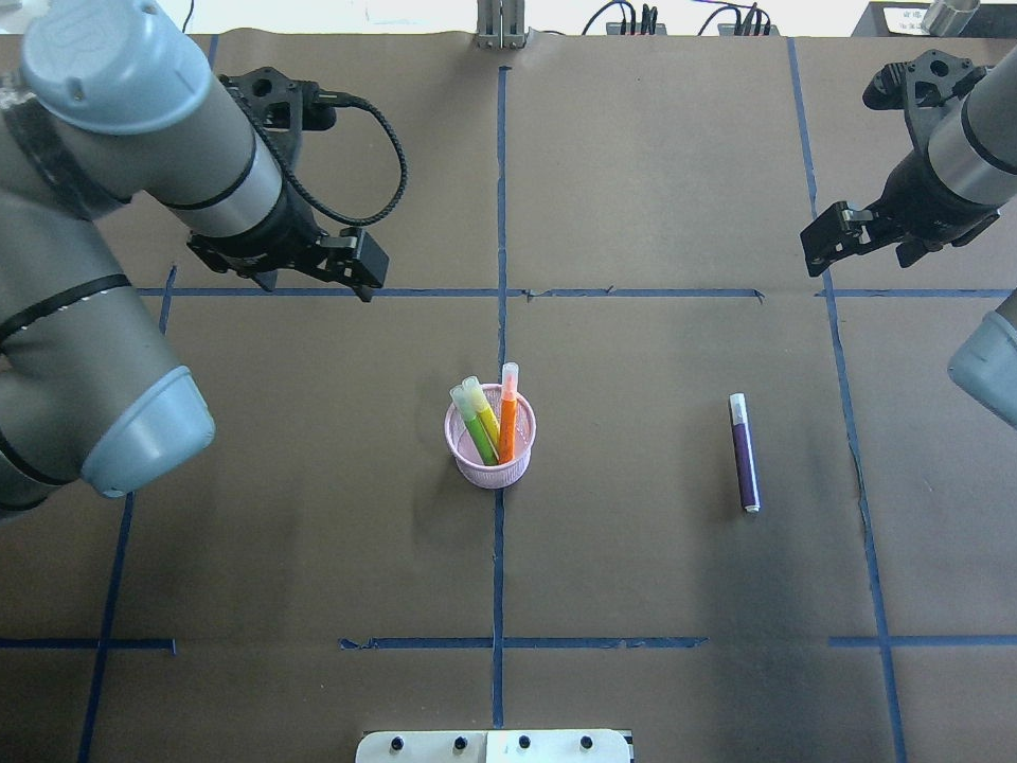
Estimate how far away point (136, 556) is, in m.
0.785
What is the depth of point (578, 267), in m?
0.911
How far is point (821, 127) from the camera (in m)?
0.985
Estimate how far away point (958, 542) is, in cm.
79.5
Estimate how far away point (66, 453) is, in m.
0.405
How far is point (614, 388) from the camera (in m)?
0.856
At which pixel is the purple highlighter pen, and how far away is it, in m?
(739, 412), 0.837 m
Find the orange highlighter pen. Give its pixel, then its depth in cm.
(507, 393), 73.8 cm
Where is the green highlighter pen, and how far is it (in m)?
(460, 397), 0.737 m
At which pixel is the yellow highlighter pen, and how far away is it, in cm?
(480, 400), 74.7 cm
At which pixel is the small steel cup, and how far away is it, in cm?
(942, 17), 107.7 cm
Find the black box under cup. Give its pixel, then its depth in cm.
(991, 19), 110.6 cm
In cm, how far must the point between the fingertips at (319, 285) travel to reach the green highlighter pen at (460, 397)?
17.3
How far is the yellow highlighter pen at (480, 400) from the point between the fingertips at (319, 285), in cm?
19.3
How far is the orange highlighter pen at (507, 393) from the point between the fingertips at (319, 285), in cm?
20.8
